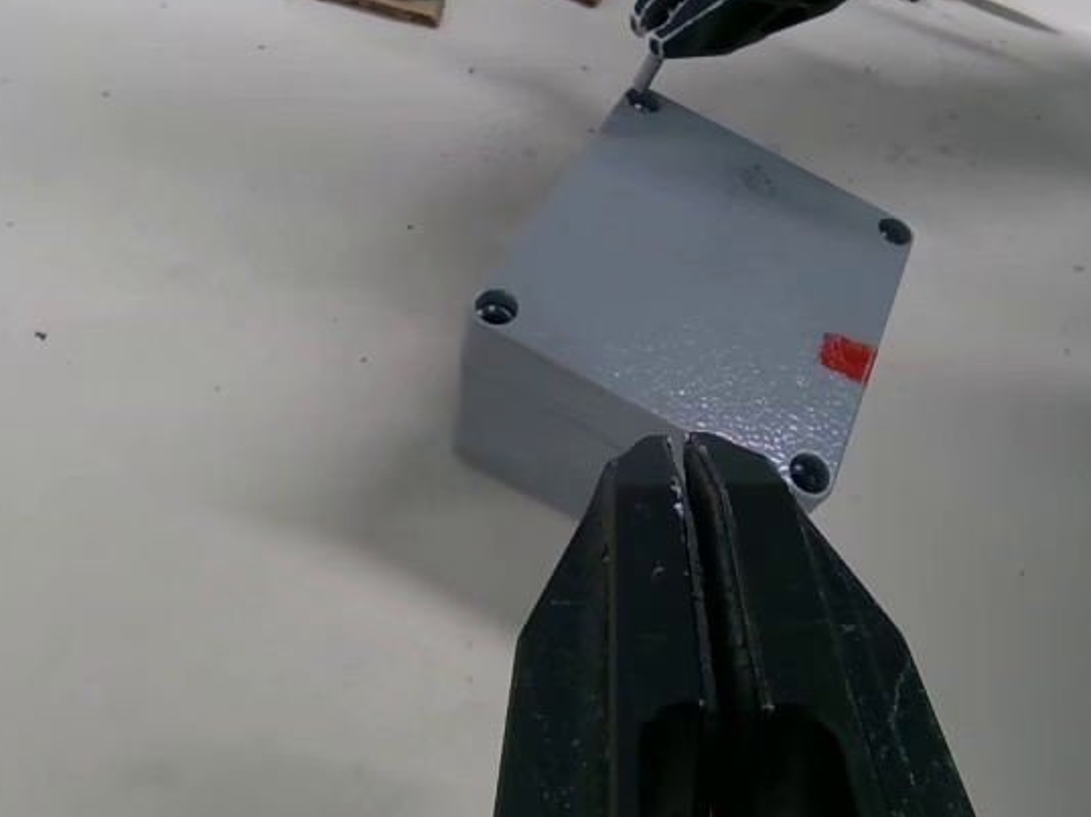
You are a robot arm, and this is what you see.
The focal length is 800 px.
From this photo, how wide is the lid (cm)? 7
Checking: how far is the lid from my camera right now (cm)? 15
